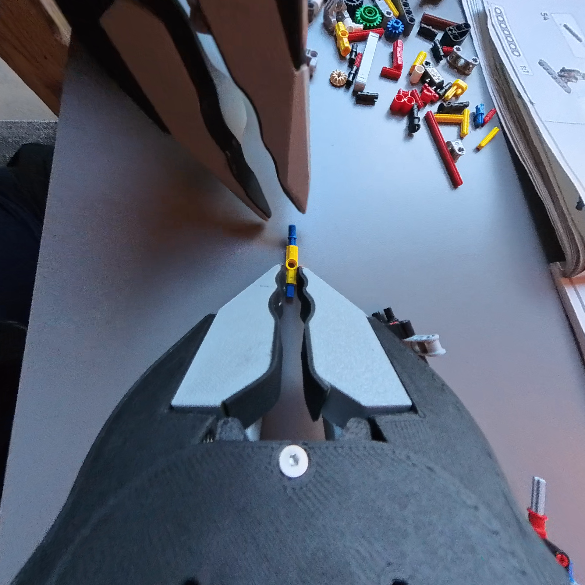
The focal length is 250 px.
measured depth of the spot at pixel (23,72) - 67.0cm
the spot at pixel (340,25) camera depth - 19.0cm
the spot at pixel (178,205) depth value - 15.8cm
